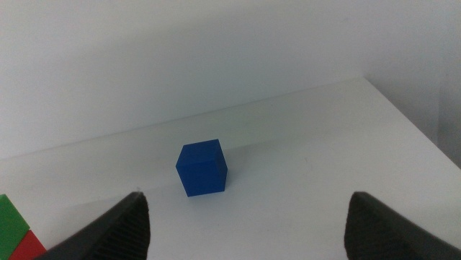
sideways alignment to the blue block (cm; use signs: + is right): -4.4
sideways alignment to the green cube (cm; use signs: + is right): -23.2
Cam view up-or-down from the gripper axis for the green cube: down
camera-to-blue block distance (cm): 39.7
